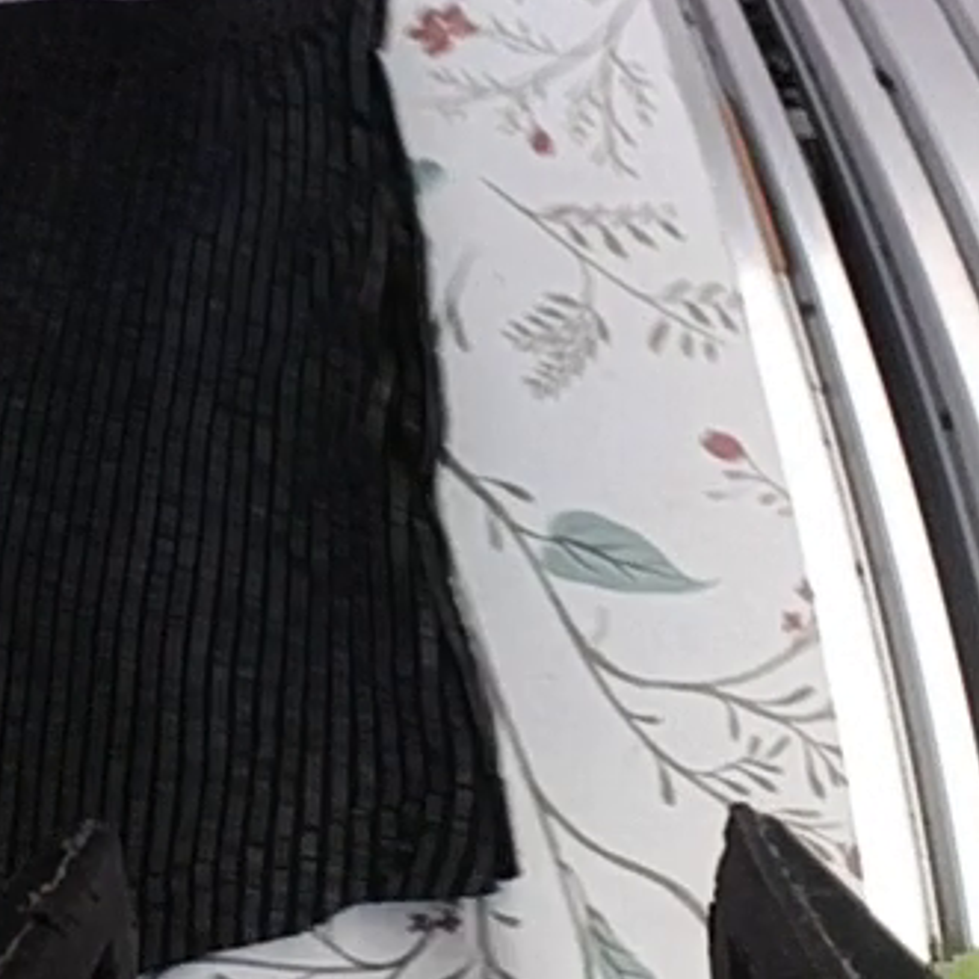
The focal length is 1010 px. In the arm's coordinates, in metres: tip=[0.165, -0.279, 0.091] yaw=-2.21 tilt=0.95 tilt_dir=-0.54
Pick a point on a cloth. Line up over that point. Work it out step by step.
Cloth: pixel (96, 554)
Where the gripper would land: (480, 869)
Error right in the picture ~ -0.078 m
Error up in the picture ~ 0.061 m
Picture right, in the arm's axes = (cos(yaw), sin(yaw)) = (cos(-2.21), sin(-2.21)) = (-0.597, -0.803)
Picture up, in the arm's axes = (-sin(yaw), cos(yaw)) = (0.803, -0.597)
Move = error right * picture right + error up * picture up = -0.078 * (-0.597, -0.803) + 0.061 * (0.803, -0.597) = (0.096, 0.026) m
Target = tip + move = (0.165, -0.279) + (0.096, 0.026) = (0.261, -0.253) m
Distance to move = sqrt(0.096**2 + 0.026**2) = 0.099 m
Lined up before the move (within 0.02 m)? 0.099 >= 0.02, so no
